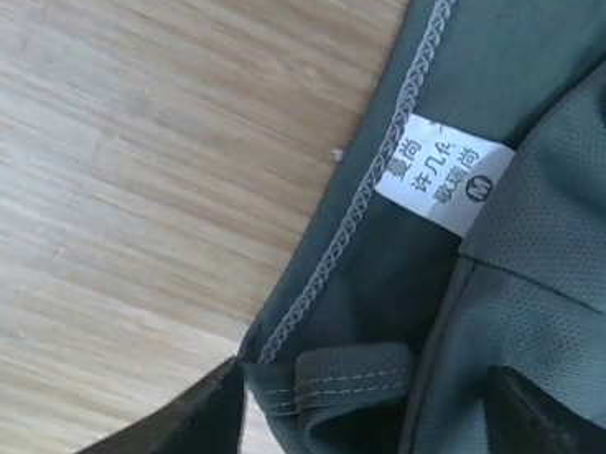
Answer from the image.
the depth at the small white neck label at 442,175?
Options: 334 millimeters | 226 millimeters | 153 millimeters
153 millimeters
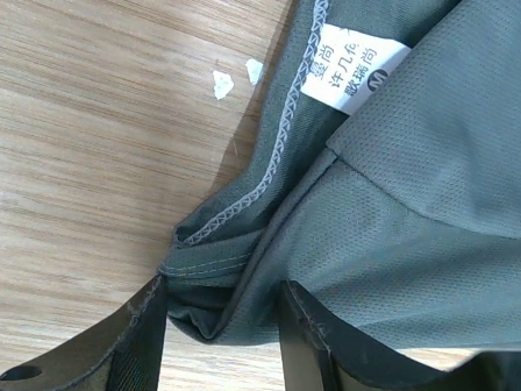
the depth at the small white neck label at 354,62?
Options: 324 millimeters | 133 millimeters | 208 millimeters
133 millimeters
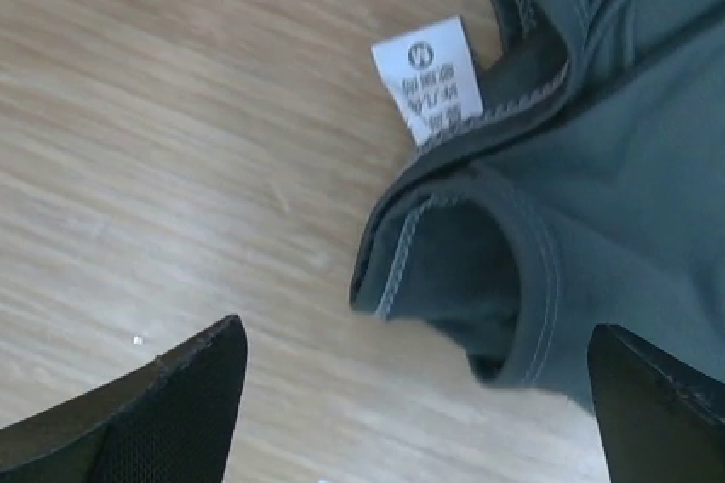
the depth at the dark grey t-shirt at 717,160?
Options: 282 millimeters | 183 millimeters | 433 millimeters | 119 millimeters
183 millimeters
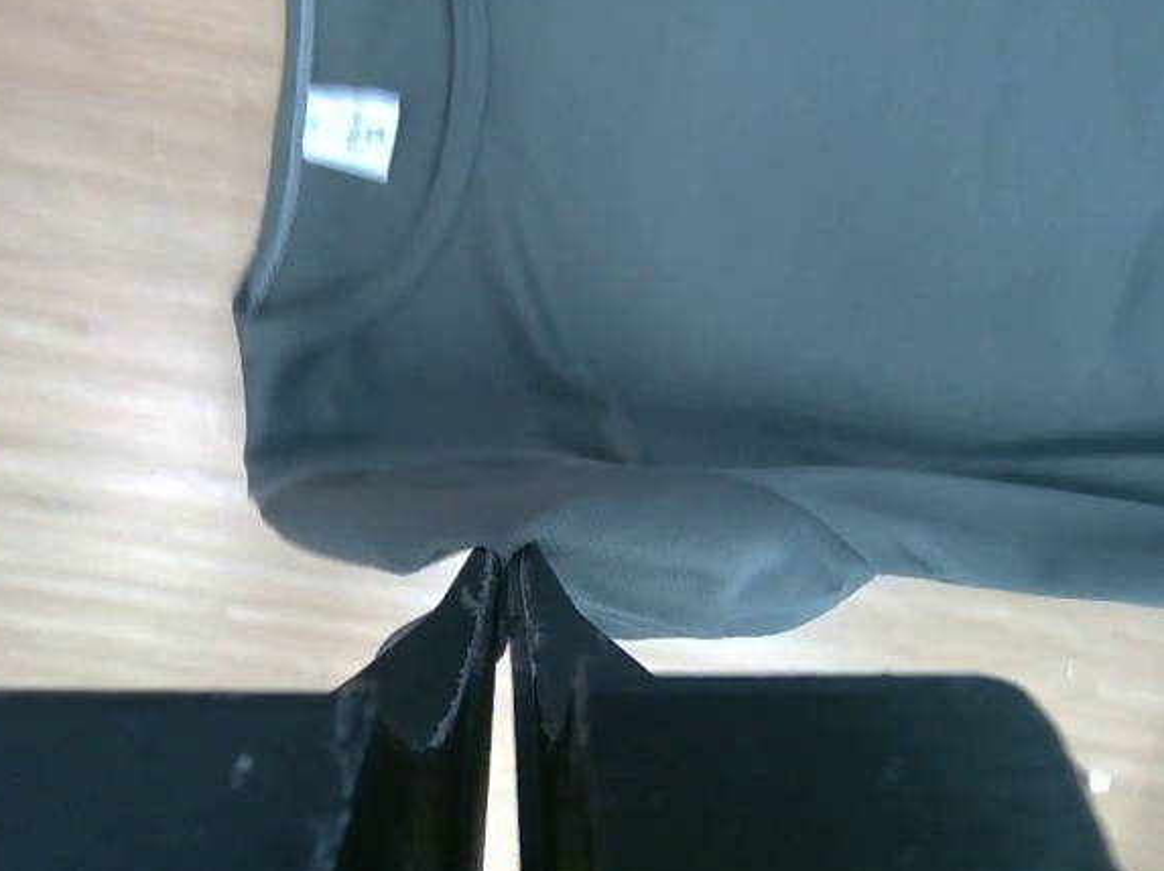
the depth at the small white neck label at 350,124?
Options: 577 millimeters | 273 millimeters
273 millimeters
